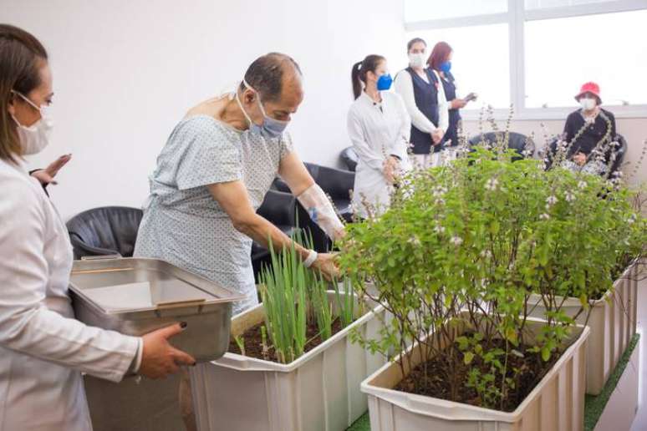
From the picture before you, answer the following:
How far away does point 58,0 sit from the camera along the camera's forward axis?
12.4ft

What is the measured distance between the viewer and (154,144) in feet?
14.6

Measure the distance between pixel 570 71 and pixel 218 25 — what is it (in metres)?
3.85

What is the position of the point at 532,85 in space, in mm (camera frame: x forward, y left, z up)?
(7234, -2193, 1366)

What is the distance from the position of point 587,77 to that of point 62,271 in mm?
6562

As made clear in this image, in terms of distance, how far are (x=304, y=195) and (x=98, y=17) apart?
90.3 inches

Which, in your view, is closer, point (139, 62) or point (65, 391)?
point (65, 391)

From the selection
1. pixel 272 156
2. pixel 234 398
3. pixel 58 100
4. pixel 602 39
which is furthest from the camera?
pixel 602 39

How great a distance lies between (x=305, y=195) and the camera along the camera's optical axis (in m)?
2.44

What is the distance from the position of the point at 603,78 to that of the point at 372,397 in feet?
20.2

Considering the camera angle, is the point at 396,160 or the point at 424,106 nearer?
the point at 396,160

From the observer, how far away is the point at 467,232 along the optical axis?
57.4 inches

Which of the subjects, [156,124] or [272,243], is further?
[156,124]

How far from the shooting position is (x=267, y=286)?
6.77 feet

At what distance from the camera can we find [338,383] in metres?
1.97

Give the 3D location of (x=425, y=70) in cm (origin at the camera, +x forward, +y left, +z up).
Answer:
(586, -86, 123)

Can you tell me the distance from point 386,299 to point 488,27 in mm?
6318

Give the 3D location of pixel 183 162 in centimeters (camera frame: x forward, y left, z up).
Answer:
(210, 43, 16)

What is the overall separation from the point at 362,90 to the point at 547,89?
116 inches

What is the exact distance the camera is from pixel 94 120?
4.04 meters

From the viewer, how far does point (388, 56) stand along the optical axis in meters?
7.45

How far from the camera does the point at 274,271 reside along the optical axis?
2.01 m

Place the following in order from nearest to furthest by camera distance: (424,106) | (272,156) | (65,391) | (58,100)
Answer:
(65,391) < (272,156) < (58,100) < (424,106)
